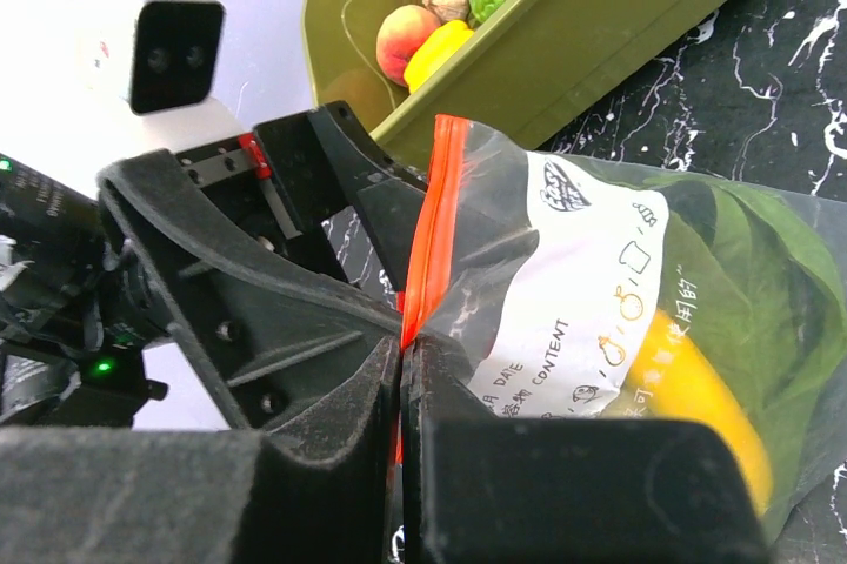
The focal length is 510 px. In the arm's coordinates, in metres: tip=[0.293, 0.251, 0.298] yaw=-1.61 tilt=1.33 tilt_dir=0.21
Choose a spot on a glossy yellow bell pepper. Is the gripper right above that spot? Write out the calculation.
Glossy yellow bell pepper: pixel (426, 53)
Going straight down, the gripper lands at: (712, 413)
Gap right in the image ≈ -0.163 m
Gap up in the image ≈ 0.348 m
Image right, in the arm's axes = (cos(yaw), sin(yaw)) = (cos(-1.61), sin(-1.61)) = (-0.039, -0.999)
Image up, in the arm's axes = (-sin(yaw), cos(yaw)) = (0.999, -0.039)
Move = gap right · image right + gap up · image up = -0.163 · (-0.039, -0.999) + 0.348 · (0.999, -0.039) = (0.354, 0.149) m
New position = tip + move = (0.293, 0.251) + (0.354, 0.149) = (0.647, 0.400) m
Length of the move = √(0.354² + 0.149²) = 0.384 m
Lined up (within 0.02 m)? 0.384 ≥ 0.02, so no
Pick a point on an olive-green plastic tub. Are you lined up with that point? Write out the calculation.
Olive-green plastic tub: pixel (554, 49)
Going straight down, the gripper lands at: (712, 413)
Gap right in the image ≈ -0.023 m
Gap up in the image ≈ 0.243 m
Image right, in the arm's axes = (cos(yaw), sin(yaw)) = (cos(-1.61), sin(-1.61)) = (-0.039, -0.999)
Image up, in the arm's axes = (-sin(yaw), cos(yaw)) = (0.999, -0.039)
Move = gap right · image right + gap up · image up = -0.023 · (-0.039, -0.999) + 0.243 · (0.999, -0.039) = (0.244, 0.014) m
New position = tip + move = (0.293, 0.251) + (0.244, 0.014) = (0.537, 0.265) m
Length of the move = √(0.244² + 0.014²) = 0.244 m
Lined up (within 0.02 m)? 0.244 ≥ 0.02, so no
